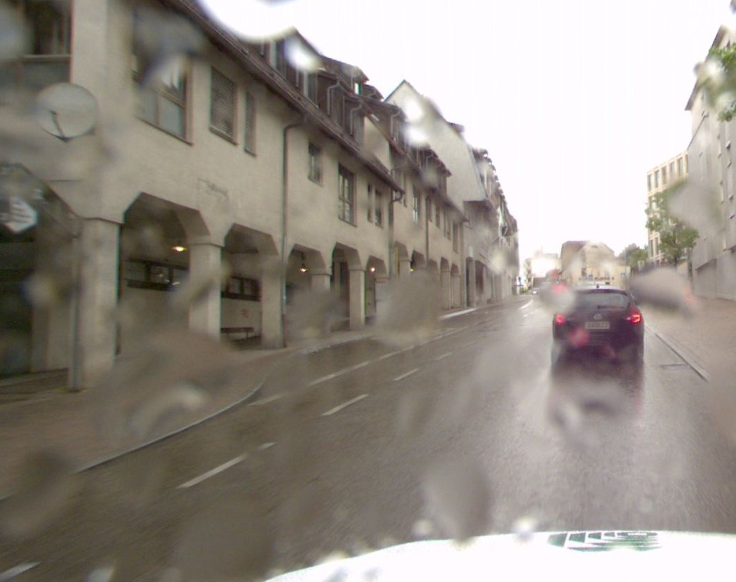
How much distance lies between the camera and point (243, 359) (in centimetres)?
1768

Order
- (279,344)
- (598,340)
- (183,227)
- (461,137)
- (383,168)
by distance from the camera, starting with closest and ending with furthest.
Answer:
(598,340) < (183,227) < (279,344) < (383,168) < (461,137)

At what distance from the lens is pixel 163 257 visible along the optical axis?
825 inches

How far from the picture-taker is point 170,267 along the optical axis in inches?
827

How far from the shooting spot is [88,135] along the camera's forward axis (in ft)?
44.6

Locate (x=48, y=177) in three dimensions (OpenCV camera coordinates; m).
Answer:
(-5.00, -1.91, 13.82)

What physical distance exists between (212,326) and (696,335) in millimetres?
11767

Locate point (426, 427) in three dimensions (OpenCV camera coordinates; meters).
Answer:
(0.68, 1.44, 7.49)

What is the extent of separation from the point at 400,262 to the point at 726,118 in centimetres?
2198

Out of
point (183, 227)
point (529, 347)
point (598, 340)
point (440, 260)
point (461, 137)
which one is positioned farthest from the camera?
point (461, 137)

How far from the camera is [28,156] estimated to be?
14.0 meters

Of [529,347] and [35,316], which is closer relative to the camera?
[529,347]

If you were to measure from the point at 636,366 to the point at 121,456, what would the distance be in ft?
25.1

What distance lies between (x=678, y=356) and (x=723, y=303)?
22.8 meters

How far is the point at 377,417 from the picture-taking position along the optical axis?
8.46 m

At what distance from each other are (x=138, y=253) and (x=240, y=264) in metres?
5.15

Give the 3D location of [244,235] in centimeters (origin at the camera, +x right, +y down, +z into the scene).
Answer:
(-298, -150, 2056)

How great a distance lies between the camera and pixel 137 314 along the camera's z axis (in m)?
19.9

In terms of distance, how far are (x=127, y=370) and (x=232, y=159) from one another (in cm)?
519

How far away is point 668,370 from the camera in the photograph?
10.8 metres

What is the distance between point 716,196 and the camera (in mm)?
36544

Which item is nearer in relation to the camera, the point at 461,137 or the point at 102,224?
the point at 102,224

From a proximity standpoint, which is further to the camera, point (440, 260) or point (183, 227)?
point (440, 260)
